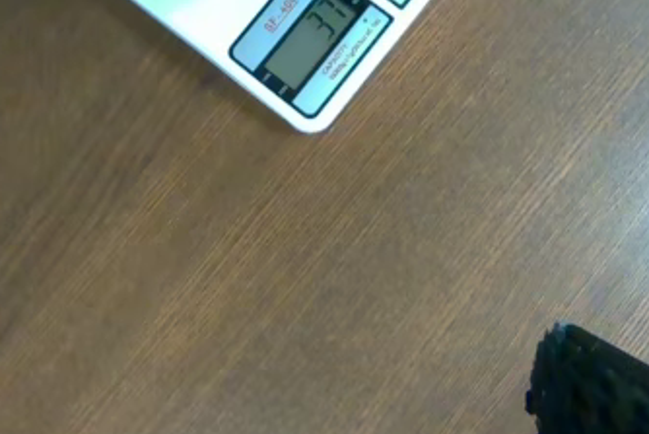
Are the gripper and the display at pixel (317, 32) aligned to within 3 centimeters?
[A] No
[B] Yes
A

How far is the display at pixel (317, 32) in front of your fingers, counting only the gripper's forward direction?
[A] 13.7 centimeters
[B] 23.9 centimeters
[C] 7.8 centimeters
[D] 41.8 centimeters
B

